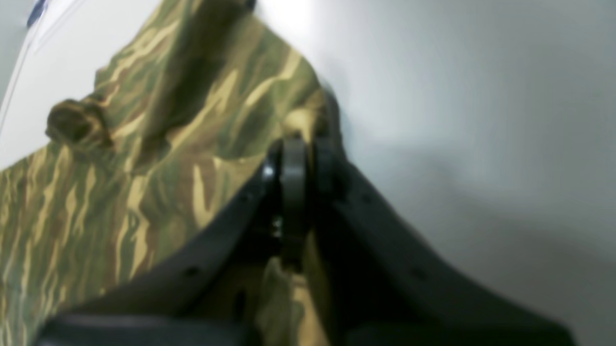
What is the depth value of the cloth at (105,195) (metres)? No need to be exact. 0.20 m.
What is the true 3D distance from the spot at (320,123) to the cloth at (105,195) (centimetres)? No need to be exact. The distance is about 18 cm.
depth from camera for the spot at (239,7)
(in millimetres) That's 163 mm.
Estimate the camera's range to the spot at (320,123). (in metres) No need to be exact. That's 0.12 m.
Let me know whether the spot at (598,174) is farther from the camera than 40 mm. yes
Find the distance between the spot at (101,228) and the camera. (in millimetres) Roughly 191 mm.
